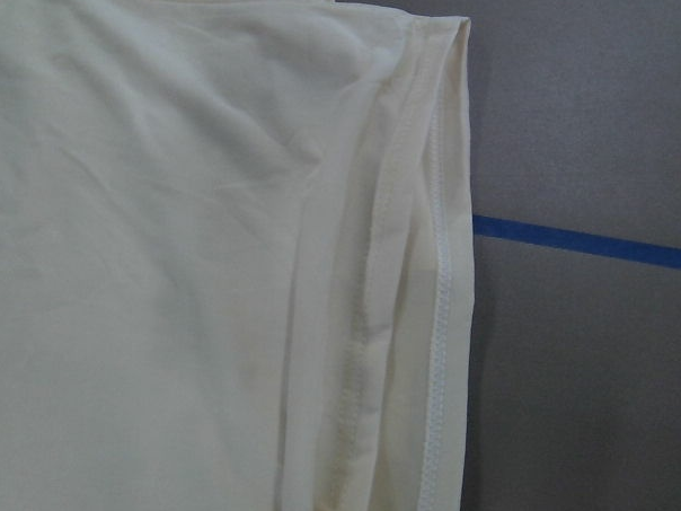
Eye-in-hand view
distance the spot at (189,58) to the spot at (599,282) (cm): 24.7
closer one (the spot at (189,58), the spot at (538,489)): spot at (538,489)
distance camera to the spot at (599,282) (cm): 25.3
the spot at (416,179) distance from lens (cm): 26.7
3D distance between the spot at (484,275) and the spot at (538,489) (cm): 10.0
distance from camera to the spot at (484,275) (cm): 25.8
